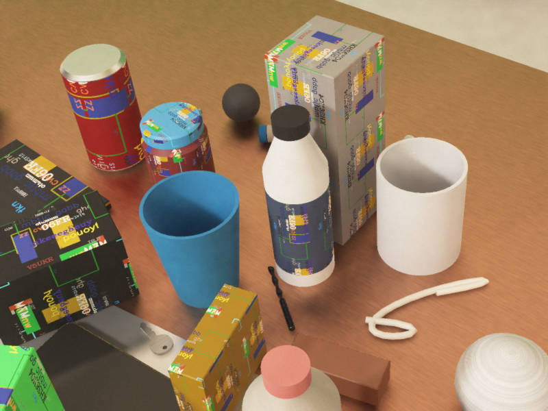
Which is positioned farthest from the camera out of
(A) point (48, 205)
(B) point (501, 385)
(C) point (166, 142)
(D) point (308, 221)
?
(A) point (48, 205)

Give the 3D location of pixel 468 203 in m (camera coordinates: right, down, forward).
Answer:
(0.187, -0.002, 0.759)

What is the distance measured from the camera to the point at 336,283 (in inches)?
27.58

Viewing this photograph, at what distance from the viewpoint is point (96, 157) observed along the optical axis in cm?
83.5

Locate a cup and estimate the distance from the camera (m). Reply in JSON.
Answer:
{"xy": [193, 215], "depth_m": 0.703}

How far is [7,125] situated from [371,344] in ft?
1.733

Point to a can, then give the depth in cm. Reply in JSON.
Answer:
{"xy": [104, 105], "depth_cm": 78.7}

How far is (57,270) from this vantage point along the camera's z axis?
654 mm

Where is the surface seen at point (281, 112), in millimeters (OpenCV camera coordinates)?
(6, -72, 612)

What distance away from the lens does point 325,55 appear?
633 mm

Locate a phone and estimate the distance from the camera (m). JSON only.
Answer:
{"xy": [102, 375], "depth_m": 0.642}

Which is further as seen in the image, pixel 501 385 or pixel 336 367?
pixel 336 367

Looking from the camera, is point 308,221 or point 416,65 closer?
point 308,221

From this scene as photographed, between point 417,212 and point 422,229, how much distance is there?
0.066 ft

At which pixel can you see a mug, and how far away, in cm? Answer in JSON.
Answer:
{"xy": [420, 218], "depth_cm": 65.2}

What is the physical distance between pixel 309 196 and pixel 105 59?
0.285 metres

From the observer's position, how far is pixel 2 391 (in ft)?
1.616

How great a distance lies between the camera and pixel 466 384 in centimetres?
55.3

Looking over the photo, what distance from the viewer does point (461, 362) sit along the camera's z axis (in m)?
0.567

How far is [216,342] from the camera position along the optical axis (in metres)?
0.572

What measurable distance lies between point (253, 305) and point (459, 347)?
0.175 metres
